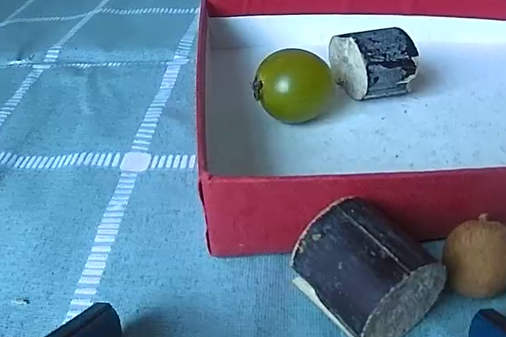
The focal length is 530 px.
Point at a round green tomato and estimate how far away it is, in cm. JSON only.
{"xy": [293, 86], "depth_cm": 22.2}
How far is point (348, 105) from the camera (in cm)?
25.5
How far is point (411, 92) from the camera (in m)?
0.267
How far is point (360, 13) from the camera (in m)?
0.313
